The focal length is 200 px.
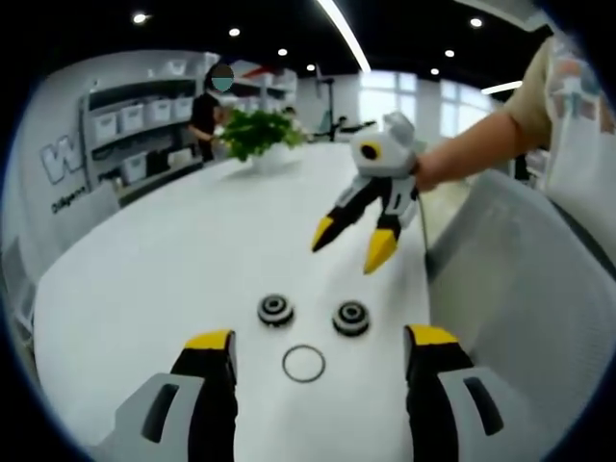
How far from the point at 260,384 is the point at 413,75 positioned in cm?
561.6

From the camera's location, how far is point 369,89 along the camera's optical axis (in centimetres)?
388.0

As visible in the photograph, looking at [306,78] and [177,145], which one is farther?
[306,78]

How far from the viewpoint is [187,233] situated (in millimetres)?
419

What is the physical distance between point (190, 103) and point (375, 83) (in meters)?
4.184

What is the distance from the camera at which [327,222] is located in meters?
0.257

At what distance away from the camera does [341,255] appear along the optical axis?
33.8 centimetres

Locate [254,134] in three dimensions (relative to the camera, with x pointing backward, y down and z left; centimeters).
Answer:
(-72.1, -40.8, 24.6)

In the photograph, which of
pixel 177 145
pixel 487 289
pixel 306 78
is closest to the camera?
pixel 487 289

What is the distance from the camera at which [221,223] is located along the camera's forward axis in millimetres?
452

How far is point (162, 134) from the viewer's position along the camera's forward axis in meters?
1.784

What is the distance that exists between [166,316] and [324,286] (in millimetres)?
240

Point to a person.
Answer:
(207, 107)

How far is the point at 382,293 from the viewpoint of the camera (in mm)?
263

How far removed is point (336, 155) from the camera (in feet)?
3.858

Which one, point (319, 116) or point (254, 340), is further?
point (319, 116)

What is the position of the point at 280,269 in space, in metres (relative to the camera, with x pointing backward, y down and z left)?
(-0.311, 0.052, 0.055)

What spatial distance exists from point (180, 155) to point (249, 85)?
1684 millimetres
